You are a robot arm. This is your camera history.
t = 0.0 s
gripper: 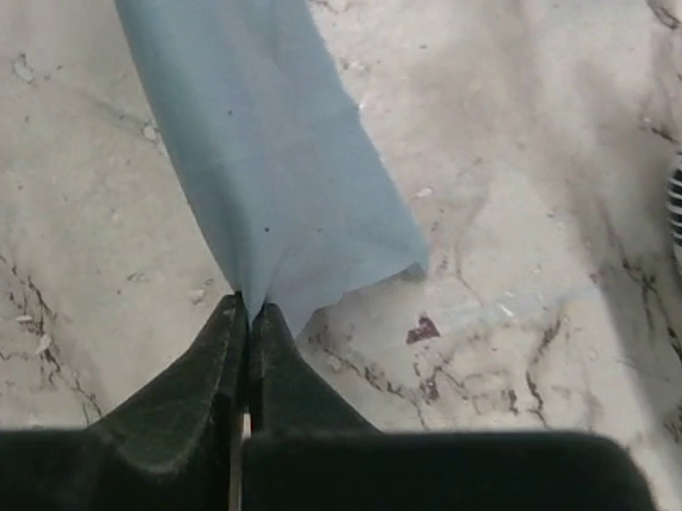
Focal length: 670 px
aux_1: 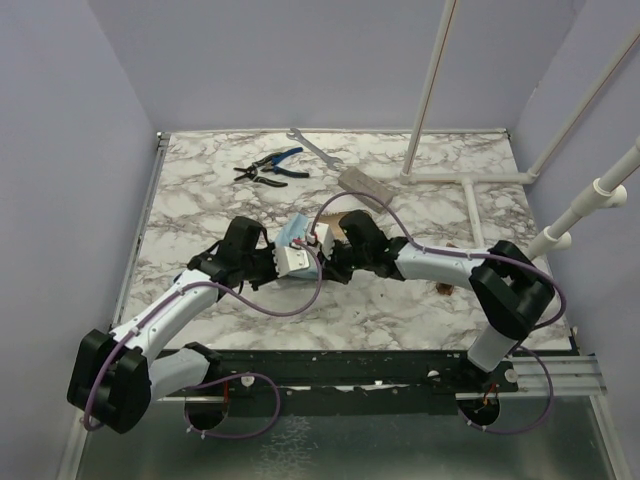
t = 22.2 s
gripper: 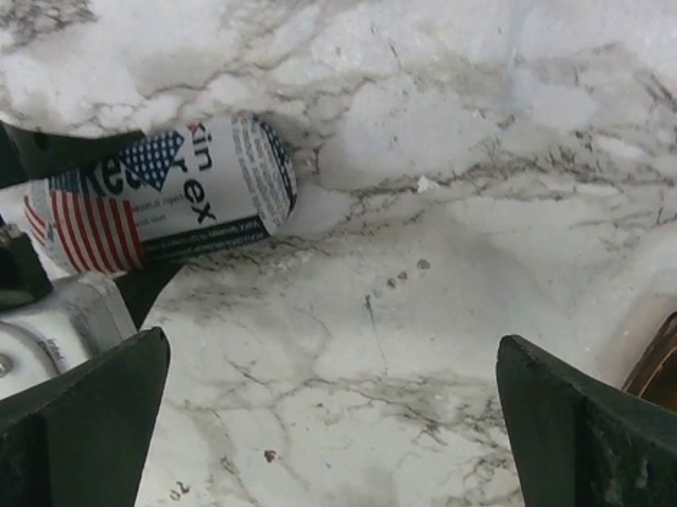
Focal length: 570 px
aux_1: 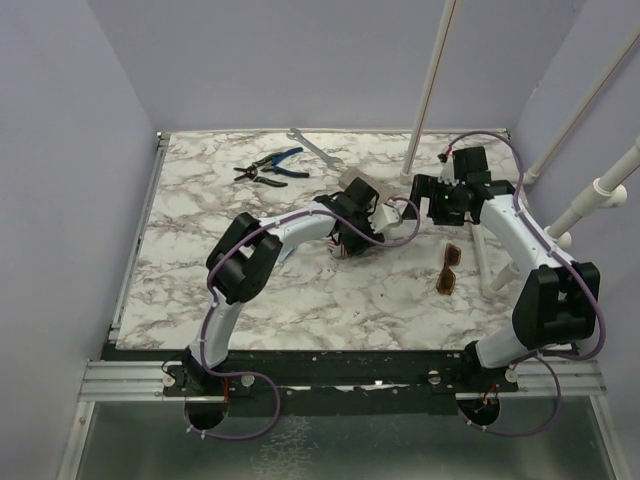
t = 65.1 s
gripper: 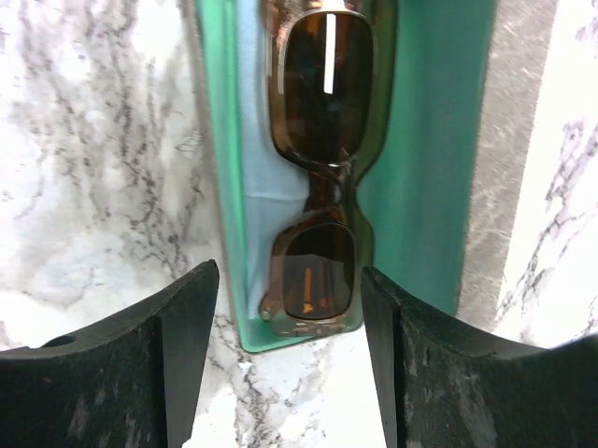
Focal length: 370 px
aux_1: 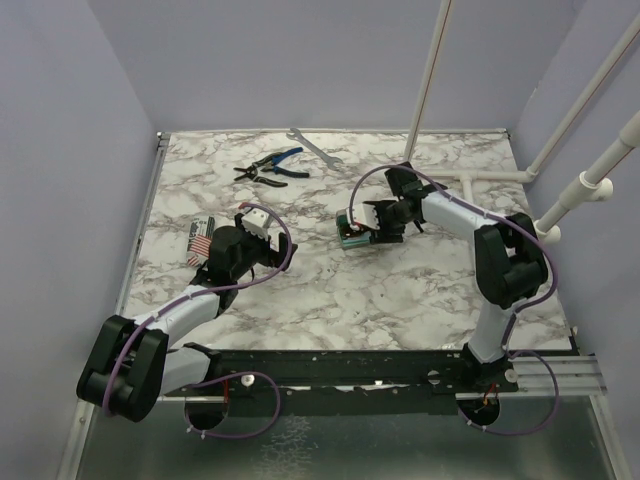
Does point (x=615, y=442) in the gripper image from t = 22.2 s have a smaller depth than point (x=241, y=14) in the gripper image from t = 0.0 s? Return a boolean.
true
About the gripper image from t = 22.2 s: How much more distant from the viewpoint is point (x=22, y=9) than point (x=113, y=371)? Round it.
roughly 8 inches
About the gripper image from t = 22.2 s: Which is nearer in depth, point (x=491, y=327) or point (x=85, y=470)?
point (x=85, y=470)
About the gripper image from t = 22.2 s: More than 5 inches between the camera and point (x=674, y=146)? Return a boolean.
true
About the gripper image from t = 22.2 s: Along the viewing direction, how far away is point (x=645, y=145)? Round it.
roughly 9 inches
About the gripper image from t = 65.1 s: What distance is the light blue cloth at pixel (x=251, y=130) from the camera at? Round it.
roughly 5 inches
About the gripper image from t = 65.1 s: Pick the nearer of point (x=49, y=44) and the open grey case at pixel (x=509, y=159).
the open grey case at pixel (x=509, y=159)
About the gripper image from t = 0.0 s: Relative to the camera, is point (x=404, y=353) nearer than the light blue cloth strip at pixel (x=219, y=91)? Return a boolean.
false
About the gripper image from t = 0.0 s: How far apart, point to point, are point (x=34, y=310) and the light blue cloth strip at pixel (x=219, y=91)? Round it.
roughly 4 inches
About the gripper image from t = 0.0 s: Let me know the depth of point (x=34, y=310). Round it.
roughly 8 inches
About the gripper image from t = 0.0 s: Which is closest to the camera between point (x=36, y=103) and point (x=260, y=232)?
point (x=260, y=232)
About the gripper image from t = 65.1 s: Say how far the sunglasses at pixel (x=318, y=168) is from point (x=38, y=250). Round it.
roughly 5 inches
